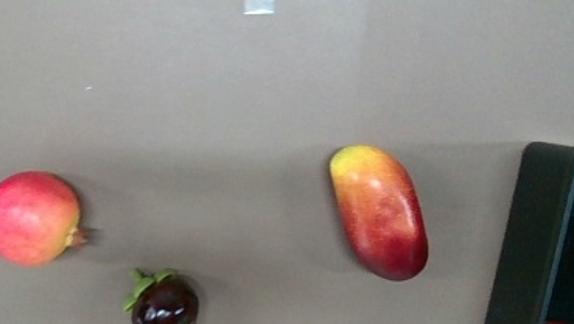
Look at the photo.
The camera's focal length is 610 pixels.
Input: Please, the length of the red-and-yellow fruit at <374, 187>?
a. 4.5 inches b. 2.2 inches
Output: a
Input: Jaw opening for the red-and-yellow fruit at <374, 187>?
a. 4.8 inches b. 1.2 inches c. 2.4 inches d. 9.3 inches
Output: c
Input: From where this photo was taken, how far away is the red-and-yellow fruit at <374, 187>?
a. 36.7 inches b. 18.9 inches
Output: b
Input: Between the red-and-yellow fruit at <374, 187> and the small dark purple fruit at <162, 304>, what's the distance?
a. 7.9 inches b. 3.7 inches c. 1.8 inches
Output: a
